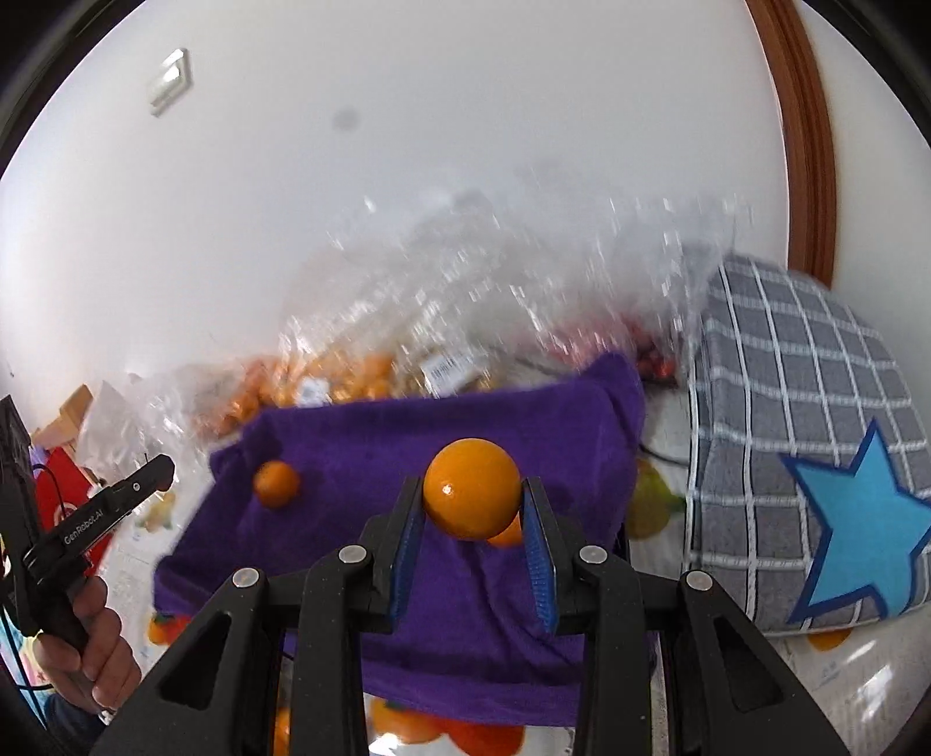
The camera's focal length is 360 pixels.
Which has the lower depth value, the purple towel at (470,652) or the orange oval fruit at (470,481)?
orange oval fruit
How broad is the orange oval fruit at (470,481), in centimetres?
3.0
